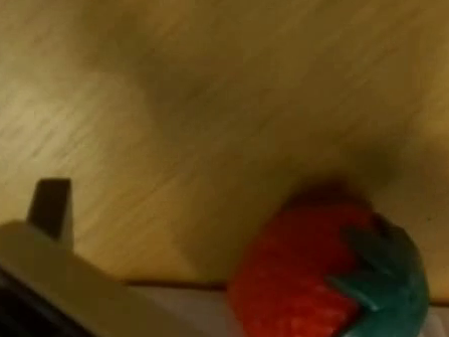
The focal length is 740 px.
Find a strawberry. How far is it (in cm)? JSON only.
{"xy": [328, 294], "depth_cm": 16.2}
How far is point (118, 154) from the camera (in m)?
0.186
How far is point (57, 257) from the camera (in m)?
0.114
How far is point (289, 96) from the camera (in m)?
0.172
